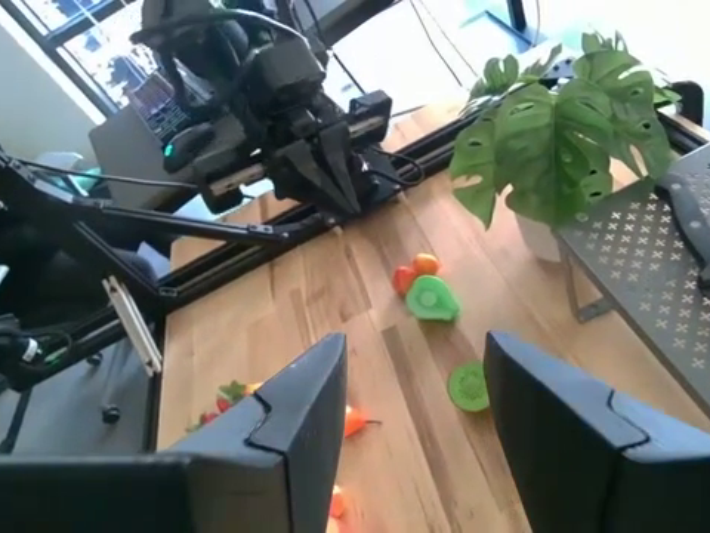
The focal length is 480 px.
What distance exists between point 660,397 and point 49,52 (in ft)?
12.369

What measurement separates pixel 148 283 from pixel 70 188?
0.173 metres

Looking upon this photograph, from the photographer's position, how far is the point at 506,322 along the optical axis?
0.500 meters

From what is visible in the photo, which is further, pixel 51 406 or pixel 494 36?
pixel 494 36

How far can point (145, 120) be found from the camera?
3.725 ft

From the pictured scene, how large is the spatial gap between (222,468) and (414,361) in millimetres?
491

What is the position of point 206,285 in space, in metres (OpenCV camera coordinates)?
(-0.229, 0.029, 0.752)

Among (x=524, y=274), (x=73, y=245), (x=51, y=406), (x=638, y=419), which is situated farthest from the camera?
(x=51, y=406)

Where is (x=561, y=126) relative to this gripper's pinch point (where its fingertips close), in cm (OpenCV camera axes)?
(13.9, -12.3, 24.1)

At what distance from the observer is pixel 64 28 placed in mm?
3075

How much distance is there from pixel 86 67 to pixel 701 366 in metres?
3.804

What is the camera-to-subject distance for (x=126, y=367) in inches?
81.77

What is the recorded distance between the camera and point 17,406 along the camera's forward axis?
2257 millimetres

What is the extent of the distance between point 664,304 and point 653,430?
0.959 feet

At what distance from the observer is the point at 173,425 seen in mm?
610

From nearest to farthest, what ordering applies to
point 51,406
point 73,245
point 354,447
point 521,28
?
point 354,447
point 73,245
point 51,406
point 521,28

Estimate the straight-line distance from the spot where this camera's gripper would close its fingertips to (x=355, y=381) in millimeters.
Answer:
440

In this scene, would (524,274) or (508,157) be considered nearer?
(508,157)

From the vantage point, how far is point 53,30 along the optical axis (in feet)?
10.055

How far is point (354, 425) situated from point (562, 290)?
0.259m

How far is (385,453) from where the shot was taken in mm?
465

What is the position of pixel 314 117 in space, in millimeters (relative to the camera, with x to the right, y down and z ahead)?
(-34, -126, 407)

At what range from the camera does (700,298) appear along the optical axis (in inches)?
11.57

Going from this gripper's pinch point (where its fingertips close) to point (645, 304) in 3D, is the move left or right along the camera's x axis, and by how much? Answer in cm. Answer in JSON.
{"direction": "right", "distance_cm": 17.9}

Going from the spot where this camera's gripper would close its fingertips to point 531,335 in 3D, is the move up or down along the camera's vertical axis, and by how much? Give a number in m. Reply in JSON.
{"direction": "down", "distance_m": 0.052}

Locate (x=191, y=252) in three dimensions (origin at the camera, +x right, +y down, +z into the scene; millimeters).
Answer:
(-279, -24, 832)
